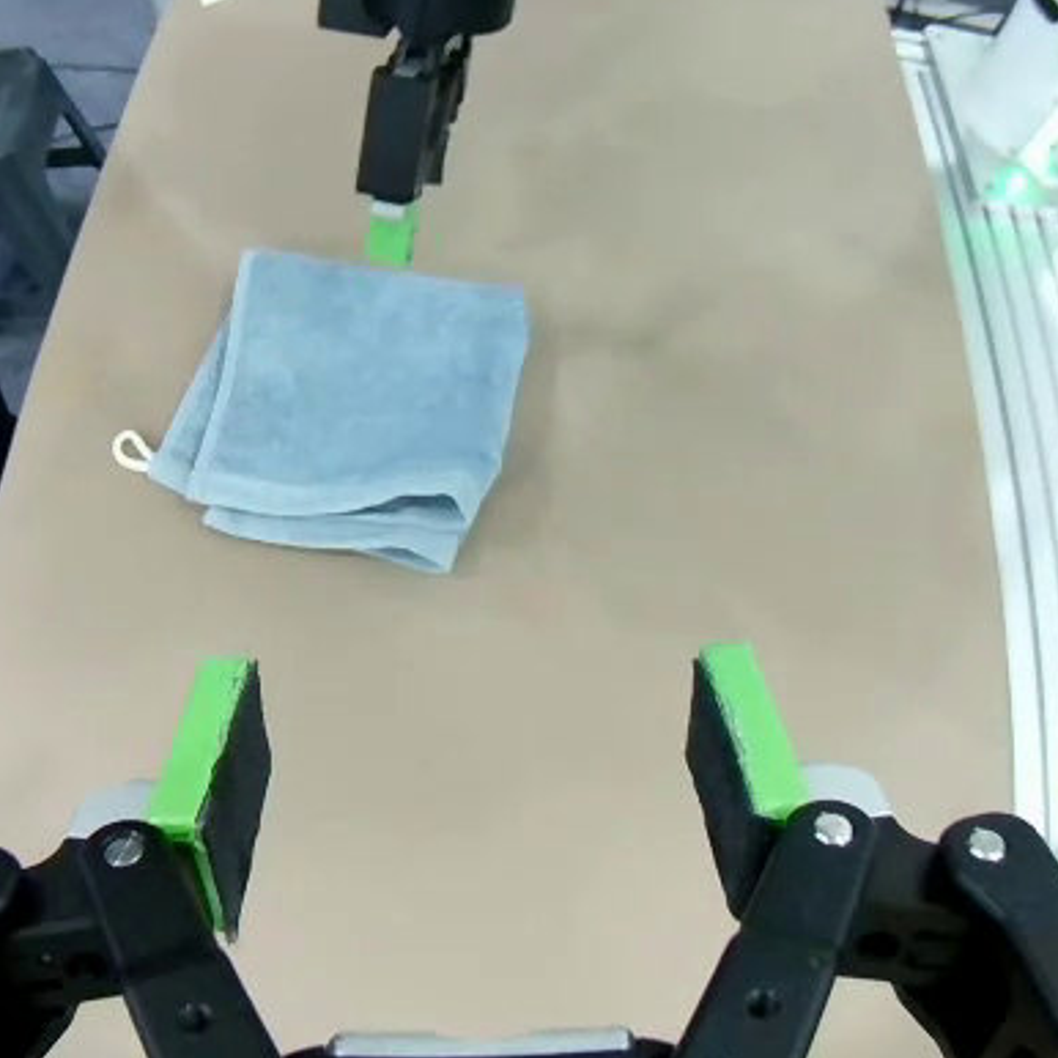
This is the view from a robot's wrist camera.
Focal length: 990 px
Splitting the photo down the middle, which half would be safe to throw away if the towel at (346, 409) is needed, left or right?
right
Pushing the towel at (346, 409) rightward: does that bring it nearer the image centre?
yes
